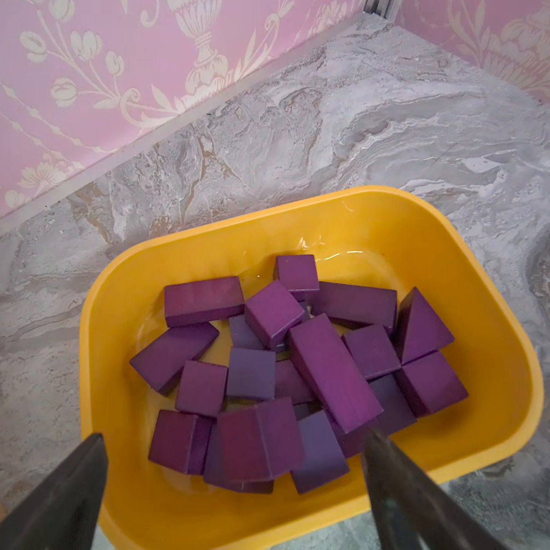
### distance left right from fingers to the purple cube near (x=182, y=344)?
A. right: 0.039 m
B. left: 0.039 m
B. left: 0.039 m

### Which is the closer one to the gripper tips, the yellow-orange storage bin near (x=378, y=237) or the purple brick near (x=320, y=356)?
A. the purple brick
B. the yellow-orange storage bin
A. the purple brick

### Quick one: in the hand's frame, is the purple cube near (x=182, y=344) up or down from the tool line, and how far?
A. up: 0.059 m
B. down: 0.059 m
B. down: 0.059 m

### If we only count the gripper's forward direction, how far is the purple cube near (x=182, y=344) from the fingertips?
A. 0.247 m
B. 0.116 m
B. 0.116 m

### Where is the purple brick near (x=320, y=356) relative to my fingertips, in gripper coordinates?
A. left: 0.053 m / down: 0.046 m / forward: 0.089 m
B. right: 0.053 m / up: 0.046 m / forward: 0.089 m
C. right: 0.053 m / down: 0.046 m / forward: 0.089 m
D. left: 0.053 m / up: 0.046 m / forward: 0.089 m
C. right: 0.053 m / down: 0.046 m / forward: 0.089 m

